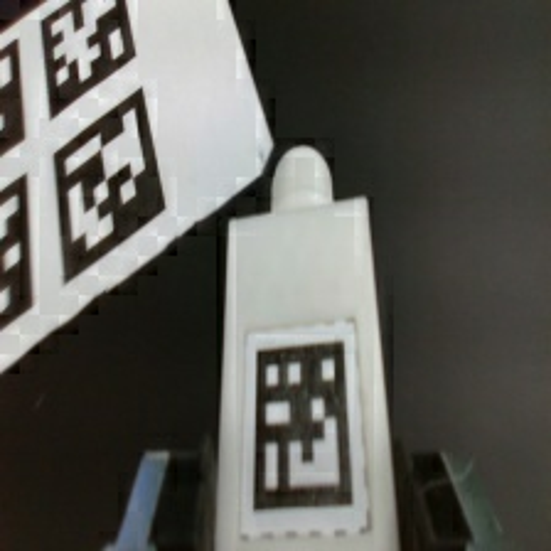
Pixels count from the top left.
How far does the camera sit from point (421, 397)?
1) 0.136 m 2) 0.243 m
1
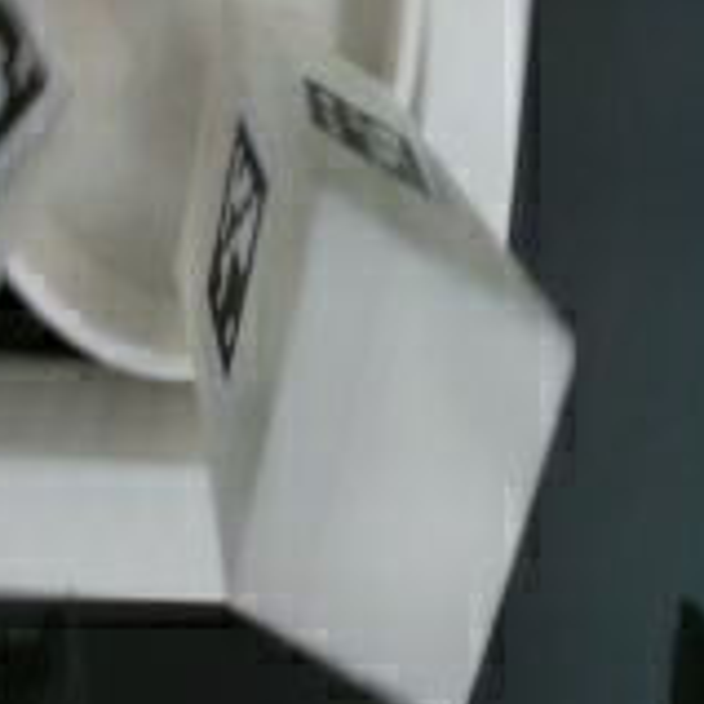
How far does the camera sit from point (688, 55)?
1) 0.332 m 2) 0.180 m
2
